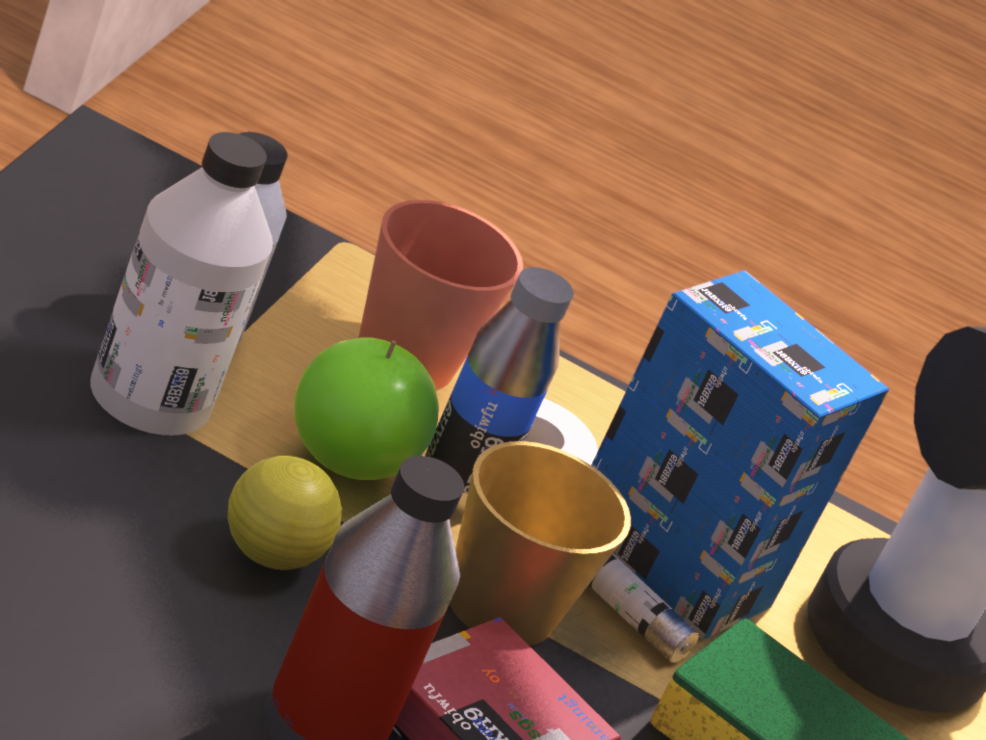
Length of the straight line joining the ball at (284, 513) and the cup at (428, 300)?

0.20 meters.

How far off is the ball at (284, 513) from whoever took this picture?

1.35 meters.

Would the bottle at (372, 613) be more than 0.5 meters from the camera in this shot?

Yes.

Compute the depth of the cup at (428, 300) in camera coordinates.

1.50 meters.

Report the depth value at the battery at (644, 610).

1.43 meters.

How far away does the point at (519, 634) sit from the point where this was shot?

1.39 meters.

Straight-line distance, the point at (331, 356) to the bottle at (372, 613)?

0.25 meters.

